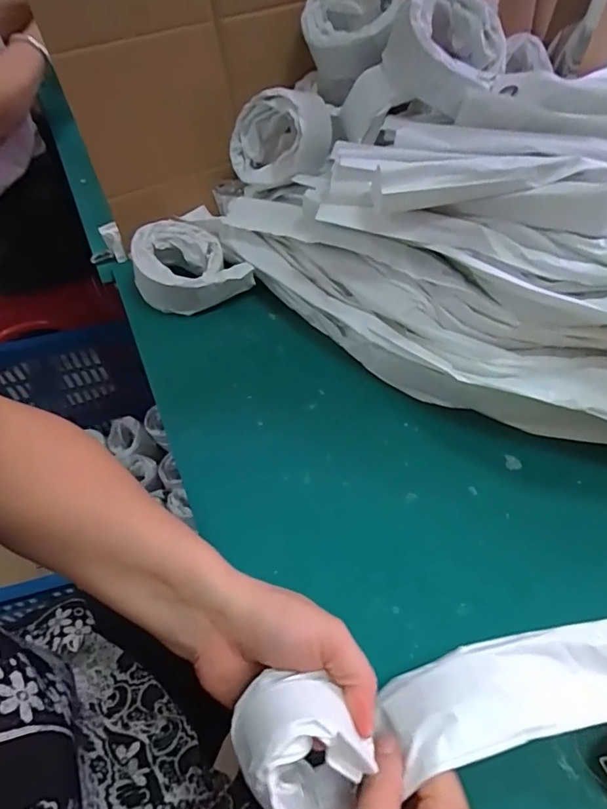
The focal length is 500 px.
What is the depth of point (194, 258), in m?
0.510
